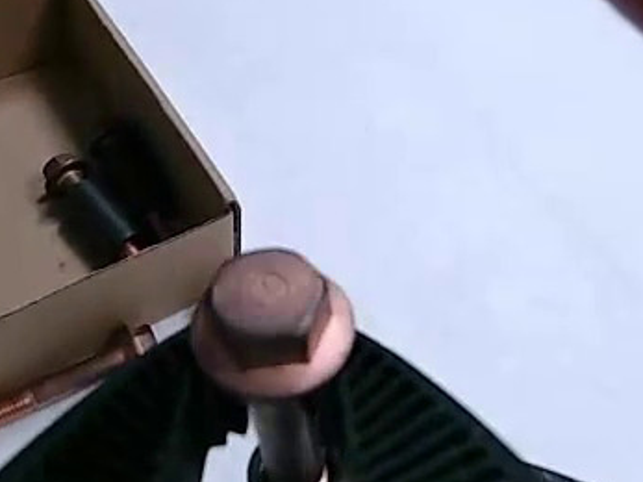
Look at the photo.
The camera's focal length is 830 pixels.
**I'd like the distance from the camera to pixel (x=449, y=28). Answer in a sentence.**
I'd estimate 43.6 centimetres.

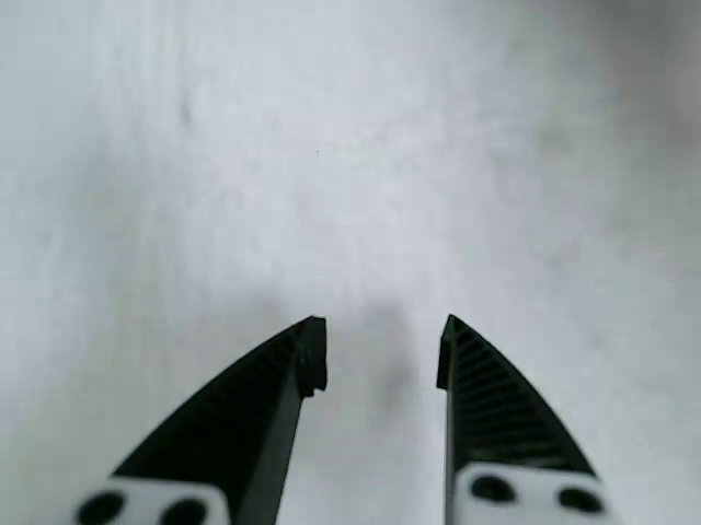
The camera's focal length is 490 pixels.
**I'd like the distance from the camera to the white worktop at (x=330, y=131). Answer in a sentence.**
I'd estimate 15.8 centimetres.

